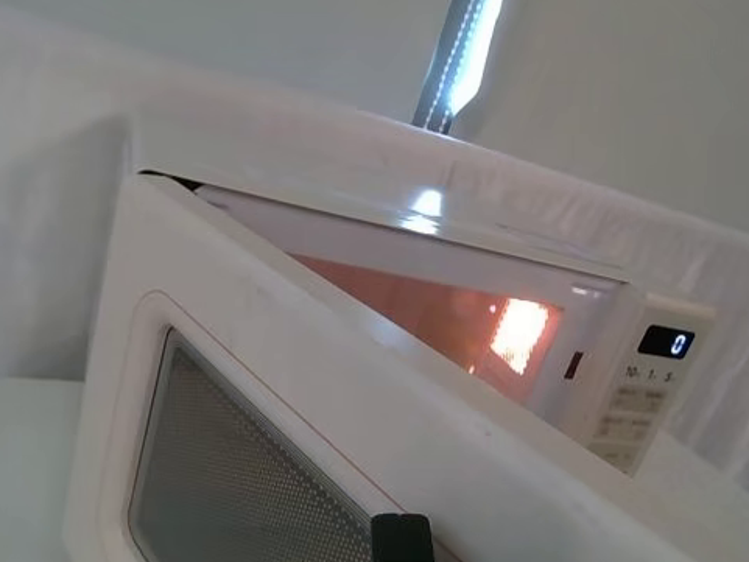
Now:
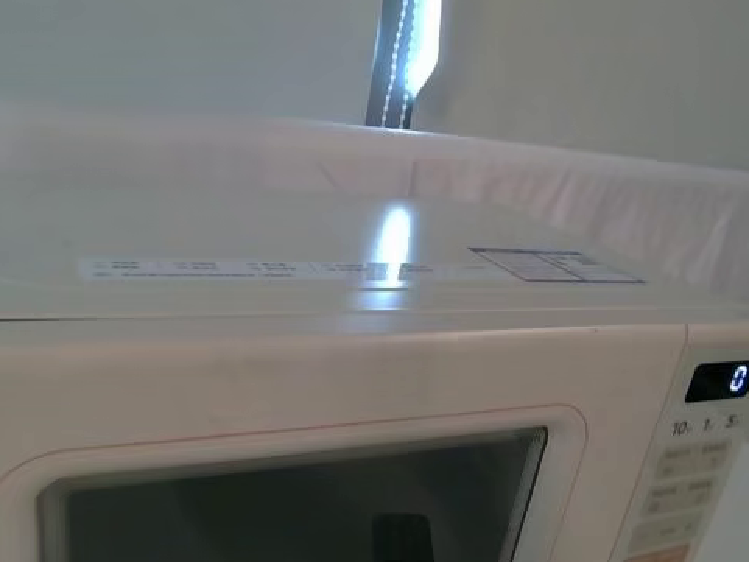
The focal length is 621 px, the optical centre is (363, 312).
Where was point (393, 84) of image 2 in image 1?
[437, 100]
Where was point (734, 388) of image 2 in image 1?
[674, 351]
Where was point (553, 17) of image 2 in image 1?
[581, 68]
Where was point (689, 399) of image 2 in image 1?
[640, 350]
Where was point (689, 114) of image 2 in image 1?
[683, 170]
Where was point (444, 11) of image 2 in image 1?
[491, 47]
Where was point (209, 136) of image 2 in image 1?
[300, 112]
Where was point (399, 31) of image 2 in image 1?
[450, 57]
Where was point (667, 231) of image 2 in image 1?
[649, 262]
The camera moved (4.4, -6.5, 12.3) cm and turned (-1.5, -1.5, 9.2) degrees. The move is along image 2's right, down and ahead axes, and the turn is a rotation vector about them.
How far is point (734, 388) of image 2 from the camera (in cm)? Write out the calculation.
Match in image 1: (674, 351)
Lens distortion: small
Corrected for the turn = (674, 351) rotated by (1.5, 1.5, -9.2) degrees = (695, 283)
Shift in y = 283 - 388 = -105 px
Pixels from centre = 283 - 312 = -29 px
Depth = (focal length · move down - pixels from centre · move ahead) / shift = (621 · (-6.5) - (-29) · 12.3) / (-105) = (-4036.5 - (-356.7)) / (-105) = -3679.8 / (-105) = 35.0 cm
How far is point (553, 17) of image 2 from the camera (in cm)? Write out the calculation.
Match in image 1: (581, 68)
Lens distortion: small
Corrected for the turn = (581, 68) rotated by (1.5, 1.5, -9.2) degrees = (558, 13)
Shift in x = 558 - 553 = 5 px, too small to triangulate
Depth by eye ≈ 82.8 cm
